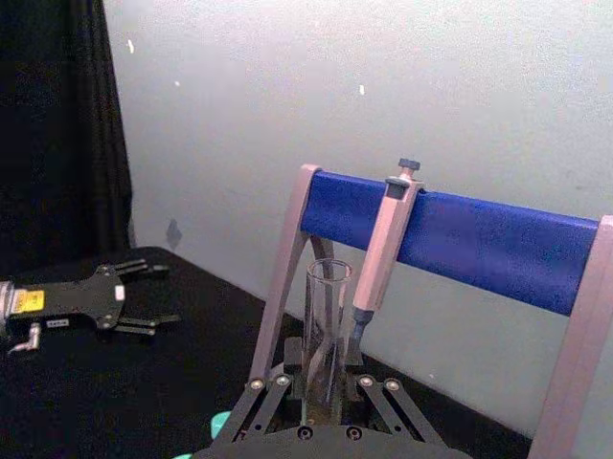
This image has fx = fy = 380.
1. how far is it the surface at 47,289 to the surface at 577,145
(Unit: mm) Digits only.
521
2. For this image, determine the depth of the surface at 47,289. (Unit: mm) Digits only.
372
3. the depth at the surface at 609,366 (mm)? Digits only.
352
